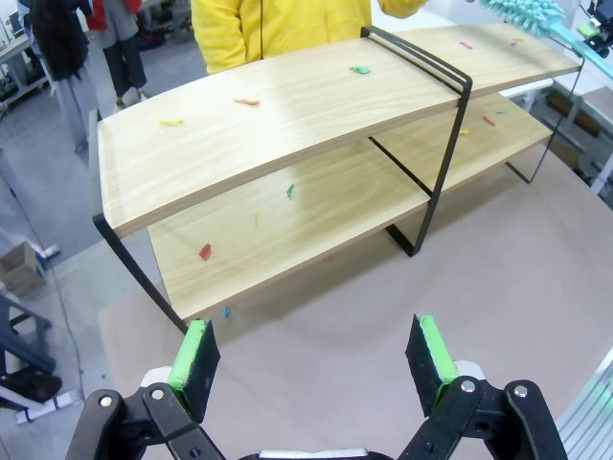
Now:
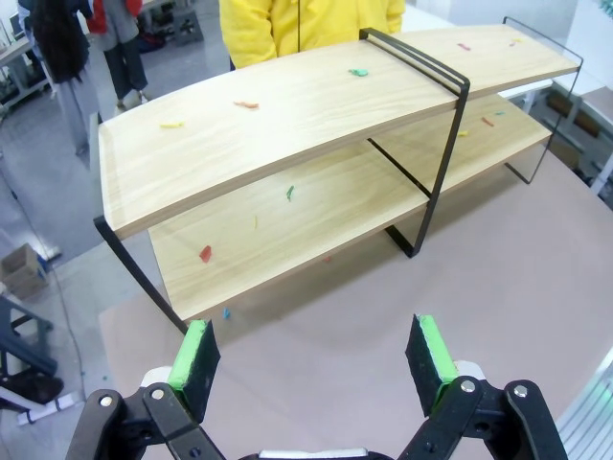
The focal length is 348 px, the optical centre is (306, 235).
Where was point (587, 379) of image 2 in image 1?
[587, 380]
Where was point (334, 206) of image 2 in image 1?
[335, 205]
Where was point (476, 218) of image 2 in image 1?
[476, 218]
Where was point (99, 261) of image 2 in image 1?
[98, 259]
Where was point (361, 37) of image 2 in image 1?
[362, 35]
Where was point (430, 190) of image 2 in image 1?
[431, 188]
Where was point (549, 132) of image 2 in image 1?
[550, 132]
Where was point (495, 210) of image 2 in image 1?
[496, 209]
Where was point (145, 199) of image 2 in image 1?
[144, 197]
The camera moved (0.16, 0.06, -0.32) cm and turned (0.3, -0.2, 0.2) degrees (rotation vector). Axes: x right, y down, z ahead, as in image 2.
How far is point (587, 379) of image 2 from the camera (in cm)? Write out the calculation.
Match in image 1: (587, 380)
Lens distortion: too large to triangulate
Depth ~ 45.0 cm
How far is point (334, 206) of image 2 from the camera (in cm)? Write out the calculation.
Match in image 1: (335, 205)
Lens distortion: small
Corrected for the turn = (335, 205) rotated by (-0.3, 0.2, -0.2) degrees = (336, 207)
Disparity in x = 336 - 334 = 2 px, too small to triangulate
Depth ~ 51.0 cm
